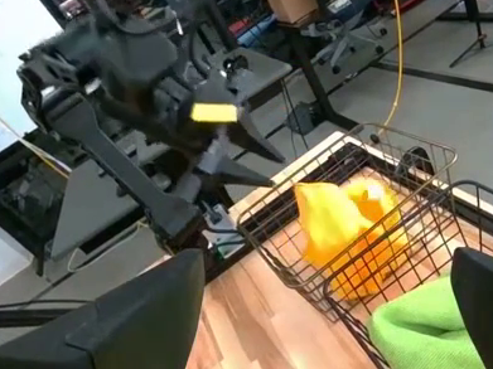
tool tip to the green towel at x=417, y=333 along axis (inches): 8.3
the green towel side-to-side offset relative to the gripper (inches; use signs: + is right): 4.0
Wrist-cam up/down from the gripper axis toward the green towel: down
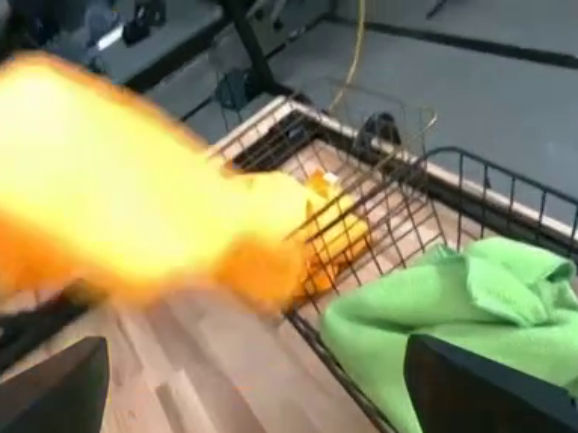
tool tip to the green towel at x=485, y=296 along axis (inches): 8.0
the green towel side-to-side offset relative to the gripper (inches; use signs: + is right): 6.6
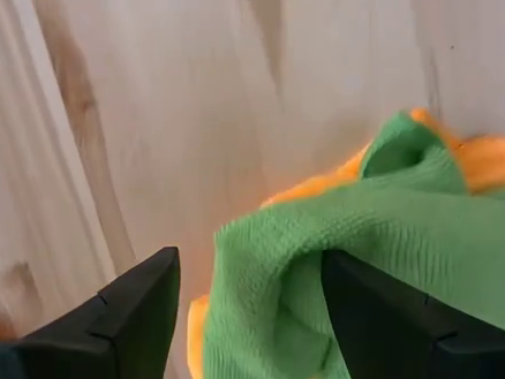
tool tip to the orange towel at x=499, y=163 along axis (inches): 2.9
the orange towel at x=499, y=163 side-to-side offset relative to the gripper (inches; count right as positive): 4.7
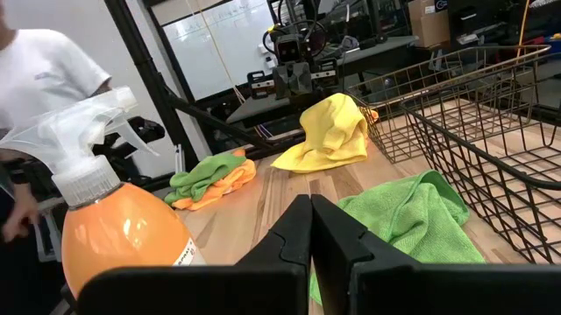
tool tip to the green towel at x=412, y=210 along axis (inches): 7.5
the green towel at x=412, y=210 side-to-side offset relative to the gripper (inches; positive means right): 5.3
